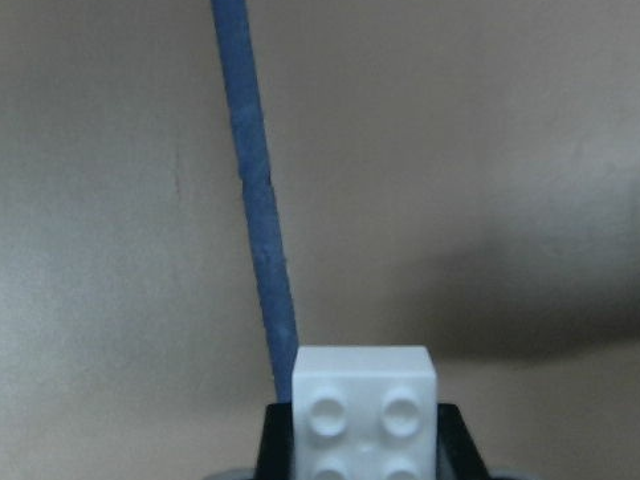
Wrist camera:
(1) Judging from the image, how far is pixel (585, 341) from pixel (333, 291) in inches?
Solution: 3.1 inches.
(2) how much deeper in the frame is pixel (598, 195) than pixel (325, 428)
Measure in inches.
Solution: 1.6 inches.
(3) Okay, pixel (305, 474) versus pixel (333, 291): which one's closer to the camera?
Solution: Pixel (305, 474).
